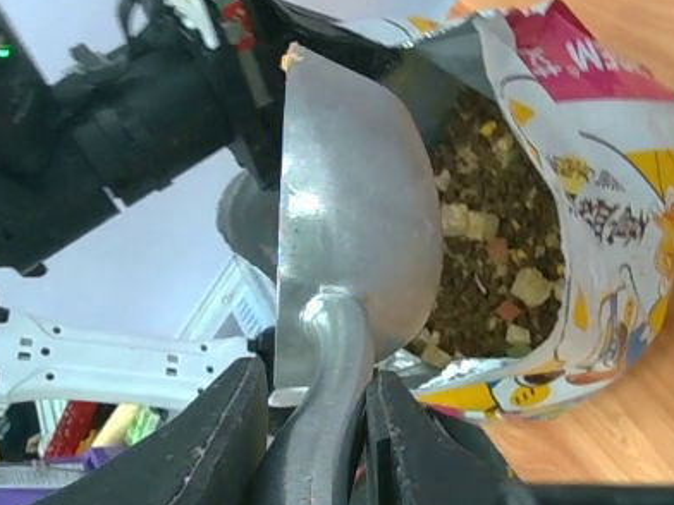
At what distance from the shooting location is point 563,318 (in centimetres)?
35.3

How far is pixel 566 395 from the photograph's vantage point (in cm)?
43.0

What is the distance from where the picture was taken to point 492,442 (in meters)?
0.574

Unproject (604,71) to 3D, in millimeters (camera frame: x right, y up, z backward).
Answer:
(154, 104, -428)

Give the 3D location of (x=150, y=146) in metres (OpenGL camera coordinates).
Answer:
(-0.072, 0.041, -0.288)

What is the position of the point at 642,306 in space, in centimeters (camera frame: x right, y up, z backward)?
(17.3, -3.1, -41.3)

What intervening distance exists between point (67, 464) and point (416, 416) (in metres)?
0.876

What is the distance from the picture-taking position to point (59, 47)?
694 millimetres

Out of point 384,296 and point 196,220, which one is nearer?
point 384,296

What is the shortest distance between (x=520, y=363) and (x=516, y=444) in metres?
0.224

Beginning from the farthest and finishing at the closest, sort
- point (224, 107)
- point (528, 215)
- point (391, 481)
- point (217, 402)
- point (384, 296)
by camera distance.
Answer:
point (528, 215) → point (224, 107) → point (384, 296) → point (217, 402) → point (391, 481)

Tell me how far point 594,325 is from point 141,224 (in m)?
0.594

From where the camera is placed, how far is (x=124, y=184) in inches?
11.52

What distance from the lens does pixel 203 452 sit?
0.096 meters

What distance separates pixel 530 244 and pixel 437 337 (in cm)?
7.8

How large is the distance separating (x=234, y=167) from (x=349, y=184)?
702 mm

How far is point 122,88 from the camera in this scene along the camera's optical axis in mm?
285

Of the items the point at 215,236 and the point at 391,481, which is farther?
the point at 215,236

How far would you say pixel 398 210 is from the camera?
0.169 metres

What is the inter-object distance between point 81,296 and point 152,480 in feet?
2.726

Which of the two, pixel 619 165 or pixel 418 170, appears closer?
pixel 418 170

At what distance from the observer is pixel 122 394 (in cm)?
54.6

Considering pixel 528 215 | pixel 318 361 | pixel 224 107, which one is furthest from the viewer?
pixel 528 215
